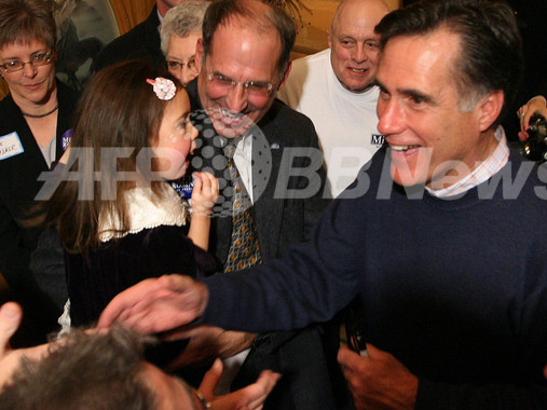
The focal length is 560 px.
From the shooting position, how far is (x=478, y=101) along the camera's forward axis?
1.46m

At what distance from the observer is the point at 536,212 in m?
1.41

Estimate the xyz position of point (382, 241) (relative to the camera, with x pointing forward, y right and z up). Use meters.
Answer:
(1.64, 0.32, -0.10)

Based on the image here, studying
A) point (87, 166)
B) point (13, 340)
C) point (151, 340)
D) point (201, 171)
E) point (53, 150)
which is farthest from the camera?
point (13, 340)

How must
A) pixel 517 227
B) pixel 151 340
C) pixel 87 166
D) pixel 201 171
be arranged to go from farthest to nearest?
1. pixel 201 171
2. pixel 87 166
3. pixel 517 227
4. pixel 151 340

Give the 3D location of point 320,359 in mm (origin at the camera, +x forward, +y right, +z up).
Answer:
(2226, 189, -597)

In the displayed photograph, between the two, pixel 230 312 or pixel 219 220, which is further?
pixel 219 220

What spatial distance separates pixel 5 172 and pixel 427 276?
1.86m

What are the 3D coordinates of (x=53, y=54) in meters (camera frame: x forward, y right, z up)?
(2.48, -0.97, 0.67)

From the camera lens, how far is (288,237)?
2174 millimetres

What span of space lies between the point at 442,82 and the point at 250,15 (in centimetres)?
92

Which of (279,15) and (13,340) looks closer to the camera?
(279,15)

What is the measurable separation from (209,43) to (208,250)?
799 mm

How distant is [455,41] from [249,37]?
0.86 m

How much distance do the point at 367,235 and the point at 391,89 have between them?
0.44m

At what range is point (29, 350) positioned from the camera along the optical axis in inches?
44.4

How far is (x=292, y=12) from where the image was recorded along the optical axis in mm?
3533

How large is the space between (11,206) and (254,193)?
113 centimetres

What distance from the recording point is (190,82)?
2435 millimetres

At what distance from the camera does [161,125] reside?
1.79 meters

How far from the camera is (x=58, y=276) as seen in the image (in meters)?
2.11

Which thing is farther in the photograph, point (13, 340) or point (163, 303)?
point (13, 340)

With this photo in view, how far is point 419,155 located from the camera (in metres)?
1.51
